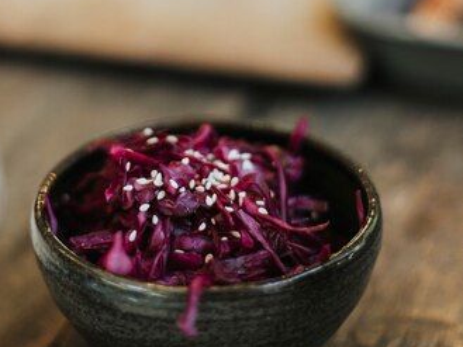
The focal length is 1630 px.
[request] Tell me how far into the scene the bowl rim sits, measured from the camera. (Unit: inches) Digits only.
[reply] 20.9
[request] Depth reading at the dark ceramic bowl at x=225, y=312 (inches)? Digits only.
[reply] 21.0
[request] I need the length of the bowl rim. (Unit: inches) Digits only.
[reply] 4.7
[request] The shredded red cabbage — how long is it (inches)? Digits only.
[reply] 4.4
